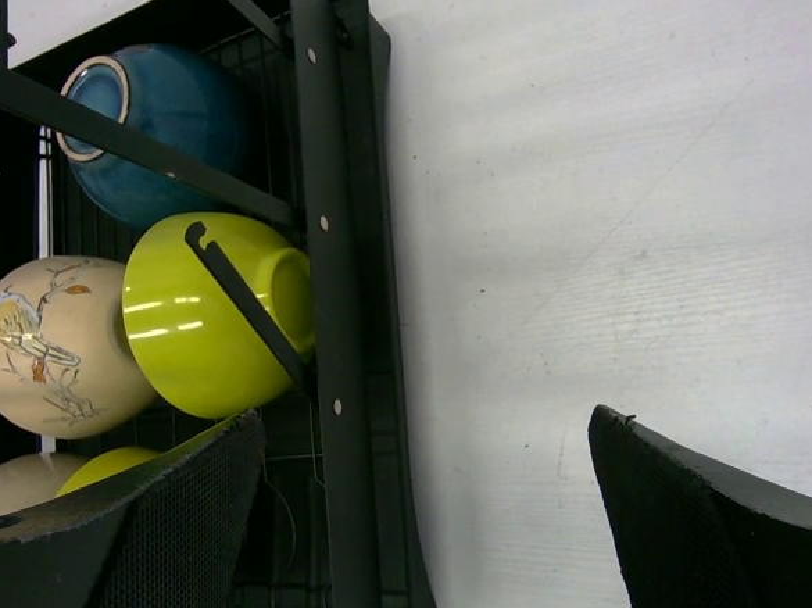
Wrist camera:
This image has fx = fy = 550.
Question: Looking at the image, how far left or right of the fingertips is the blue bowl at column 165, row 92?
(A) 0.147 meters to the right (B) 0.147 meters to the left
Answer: B

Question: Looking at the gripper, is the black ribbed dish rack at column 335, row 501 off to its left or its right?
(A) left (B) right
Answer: A

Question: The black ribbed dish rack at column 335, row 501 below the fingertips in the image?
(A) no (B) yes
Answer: B

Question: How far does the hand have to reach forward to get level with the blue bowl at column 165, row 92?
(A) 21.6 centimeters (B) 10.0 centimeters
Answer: A

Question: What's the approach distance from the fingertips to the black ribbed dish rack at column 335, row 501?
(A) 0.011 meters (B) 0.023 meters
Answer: B

